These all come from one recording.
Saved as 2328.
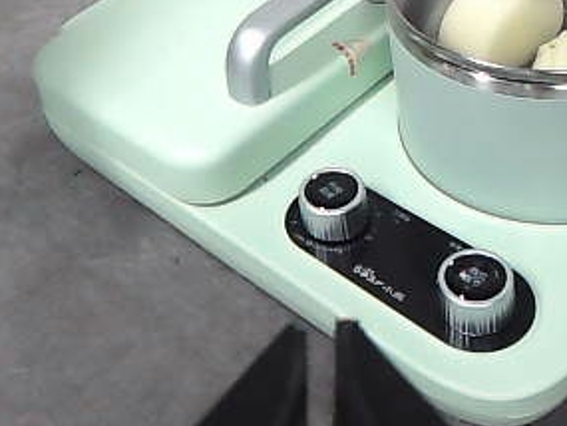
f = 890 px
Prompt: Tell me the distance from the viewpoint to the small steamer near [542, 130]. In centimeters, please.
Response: 37.9

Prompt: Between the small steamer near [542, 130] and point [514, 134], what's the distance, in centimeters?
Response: 1.2

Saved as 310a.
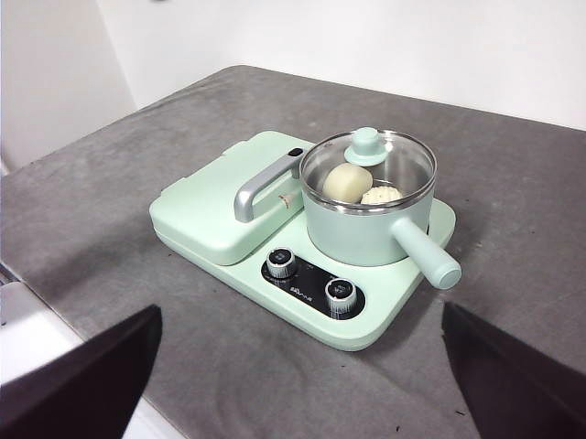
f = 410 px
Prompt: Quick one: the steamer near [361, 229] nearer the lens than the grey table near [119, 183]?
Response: yes

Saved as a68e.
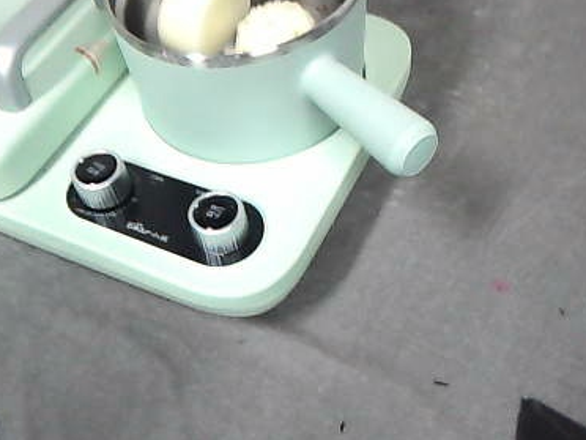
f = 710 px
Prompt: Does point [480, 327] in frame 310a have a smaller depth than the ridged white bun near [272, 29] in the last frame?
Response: yes

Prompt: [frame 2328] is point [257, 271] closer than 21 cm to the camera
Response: no

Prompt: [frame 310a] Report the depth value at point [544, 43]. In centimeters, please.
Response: 70.5

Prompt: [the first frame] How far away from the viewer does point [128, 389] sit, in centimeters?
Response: 46.5

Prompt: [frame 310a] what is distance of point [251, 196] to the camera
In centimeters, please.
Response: 49.8

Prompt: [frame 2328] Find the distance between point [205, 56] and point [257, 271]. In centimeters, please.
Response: 12.8

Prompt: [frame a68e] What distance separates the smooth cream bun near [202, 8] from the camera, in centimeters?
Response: 44.1

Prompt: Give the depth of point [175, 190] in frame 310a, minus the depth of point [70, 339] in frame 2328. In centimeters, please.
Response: 8.4

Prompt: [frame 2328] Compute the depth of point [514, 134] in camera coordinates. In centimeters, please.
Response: 38.7

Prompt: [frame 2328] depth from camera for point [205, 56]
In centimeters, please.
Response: 49.3

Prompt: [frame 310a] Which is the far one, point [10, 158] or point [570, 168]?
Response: point [10, 158]

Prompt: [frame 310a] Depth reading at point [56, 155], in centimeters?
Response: 88.0

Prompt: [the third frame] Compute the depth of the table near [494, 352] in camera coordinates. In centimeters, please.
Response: 41.6

